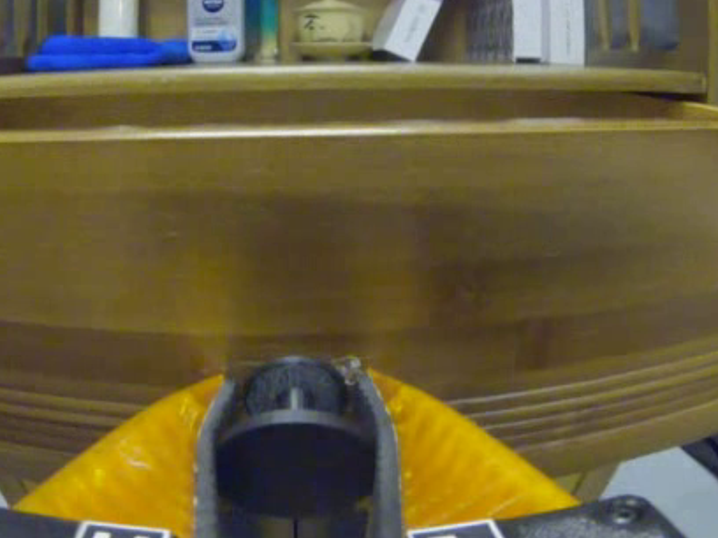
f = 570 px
The drawer at (289, 250) and the spot at (412, 155) sit about 4.2 centimetres from each other.
In the real scene, the spot at (454, 13) and the spot at (504, 377) are separated by 56.6 centimetres, point to point.
The distance from the camera to the drawer at (289, 250) is 14.7 centimetres.
By my estimate, the spot at (370, 294) is 15.6 centimetres from the camera.
Measured from the camera, the spot at (504, 377) is 17.5 centimetres away.
